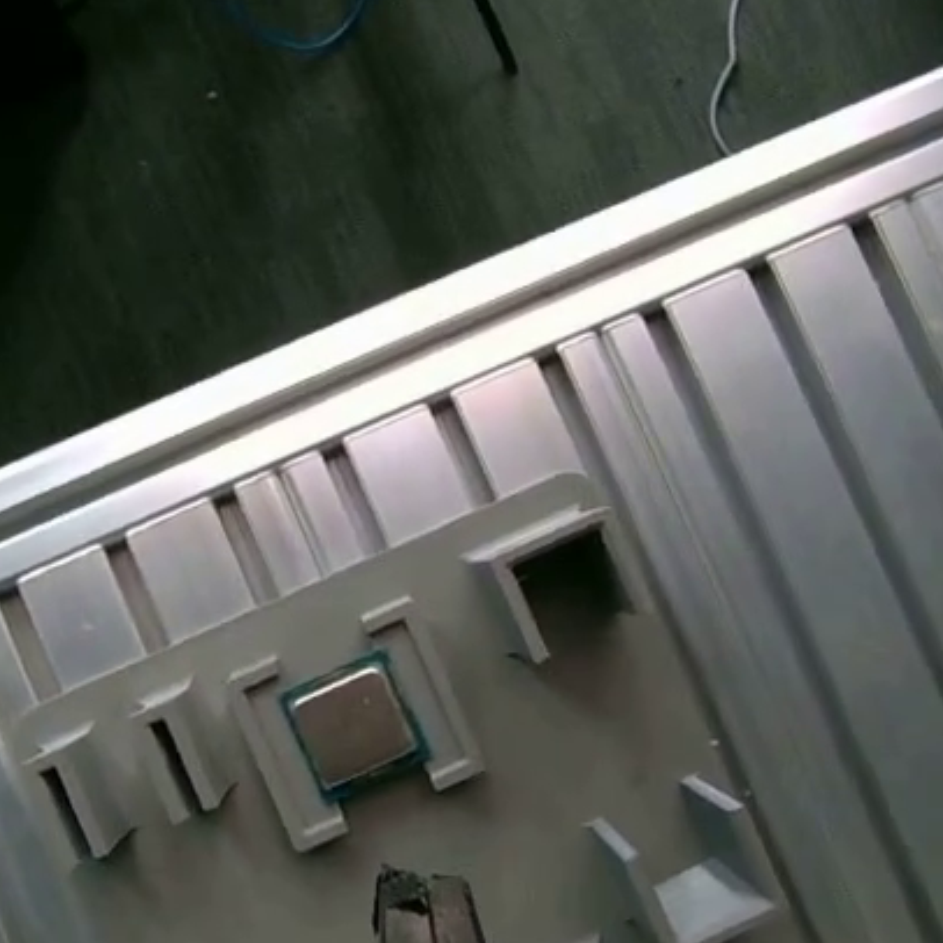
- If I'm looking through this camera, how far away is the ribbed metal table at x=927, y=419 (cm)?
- The ribbed metal table at x=927, y=419 sits about 31.2 centimeters away.
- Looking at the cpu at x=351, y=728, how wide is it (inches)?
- Just about 1.3 inches.
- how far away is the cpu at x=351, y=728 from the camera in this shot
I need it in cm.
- It's about 28.5 centimeters away.
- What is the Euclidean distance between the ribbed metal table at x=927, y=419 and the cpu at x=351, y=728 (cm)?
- Approximately 22.2 centimeters.
